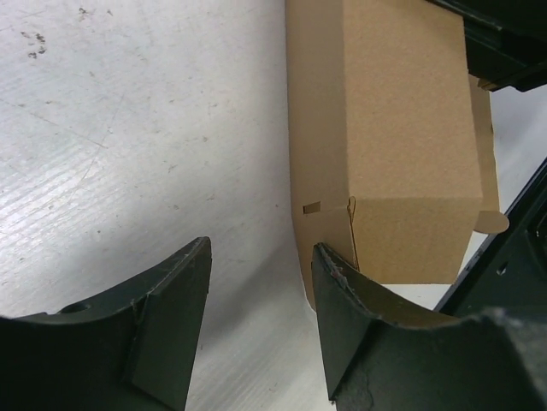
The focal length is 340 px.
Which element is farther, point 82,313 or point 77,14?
point 77,14

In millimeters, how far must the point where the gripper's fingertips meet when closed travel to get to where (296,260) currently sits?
57

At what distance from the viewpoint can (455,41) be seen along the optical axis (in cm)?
12.5

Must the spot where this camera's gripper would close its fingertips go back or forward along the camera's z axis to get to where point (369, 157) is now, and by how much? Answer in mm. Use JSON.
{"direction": "back", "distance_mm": 34}

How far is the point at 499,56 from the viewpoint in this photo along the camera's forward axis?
0.150 m

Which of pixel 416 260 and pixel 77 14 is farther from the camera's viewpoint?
pixel 77 14

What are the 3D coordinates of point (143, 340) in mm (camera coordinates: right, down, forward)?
(-30, 31, 78)

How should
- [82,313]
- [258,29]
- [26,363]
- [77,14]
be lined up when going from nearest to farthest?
[26,363], [82,313], [77,14], [258,29]

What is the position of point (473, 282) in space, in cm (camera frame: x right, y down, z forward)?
(17.3, 6.3, 28.6)

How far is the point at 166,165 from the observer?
0.168 meters

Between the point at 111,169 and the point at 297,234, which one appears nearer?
the point at 111,169

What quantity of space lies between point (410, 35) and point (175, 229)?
0.132 metres

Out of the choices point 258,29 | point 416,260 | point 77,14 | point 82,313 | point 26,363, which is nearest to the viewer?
point 26,363

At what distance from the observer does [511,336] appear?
0.032m

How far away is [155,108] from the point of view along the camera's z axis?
0.550 feet

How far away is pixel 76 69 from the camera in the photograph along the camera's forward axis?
152 mm

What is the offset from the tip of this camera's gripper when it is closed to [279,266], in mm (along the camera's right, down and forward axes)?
(10, 16, 46)

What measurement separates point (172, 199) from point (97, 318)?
4.41 inches

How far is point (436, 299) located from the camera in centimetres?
25.9

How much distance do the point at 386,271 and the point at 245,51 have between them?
145 mm

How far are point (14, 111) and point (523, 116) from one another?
1.381 feet

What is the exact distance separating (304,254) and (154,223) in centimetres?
8.1

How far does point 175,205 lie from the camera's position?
0.556ft

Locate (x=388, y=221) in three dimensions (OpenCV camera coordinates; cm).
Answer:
(4.1, 0.4, 11.7)

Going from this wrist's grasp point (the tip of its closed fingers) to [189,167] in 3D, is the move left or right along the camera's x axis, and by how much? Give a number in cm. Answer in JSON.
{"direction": "left", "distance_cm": 3.8}

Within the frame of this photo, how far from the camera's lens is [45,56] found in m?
0.147

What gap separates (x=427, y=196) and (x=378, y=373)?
0.234 feet
